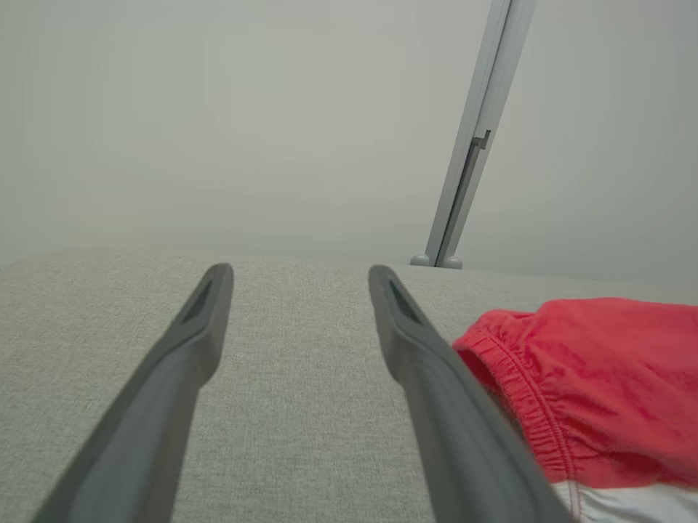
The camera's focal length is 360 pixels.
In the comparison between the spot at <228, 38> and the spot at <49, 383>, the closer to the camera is the spot at <49, 383>.
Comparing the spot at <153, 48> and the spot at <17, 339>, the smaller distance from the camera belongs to the spot at <17, 339>.
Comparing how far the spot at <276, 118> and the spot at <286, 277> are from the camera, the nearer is the spot at <286, 277>.
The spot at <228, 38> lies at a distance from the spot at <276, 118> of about 14.7 cm.
